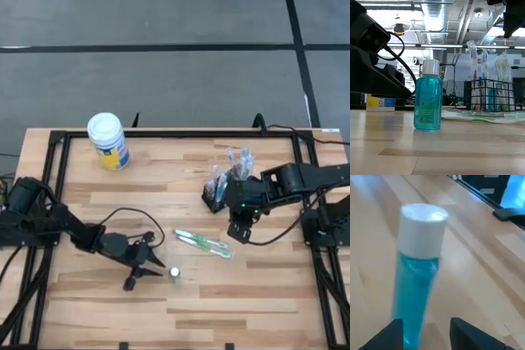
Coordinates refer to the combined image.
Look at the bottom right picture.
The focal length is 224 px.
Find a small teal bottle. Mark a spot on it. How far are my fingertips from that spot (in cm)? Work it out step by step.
Where the fingertips would meet: at (429, 324), depth ≈ 11.0 cm
Small teal bottle: at (417, 276), depth ≈ 11.2 cm
Ahead = object depth - fingertip depth = 11.2 - 11.0 = 0.2 cm
Right of the fingertips ≈ -0.5 cm
Down from the fingertips ≈ -2.3 cm
Distance = √(ahead² + right² + down²) = √(0.2² + (-0.5)² + (-2.3)²) = 2.4 cm
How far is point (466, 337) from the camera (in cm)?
8.5
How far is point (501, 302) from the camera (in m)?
0.194
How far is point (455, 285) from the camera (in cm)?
20.6
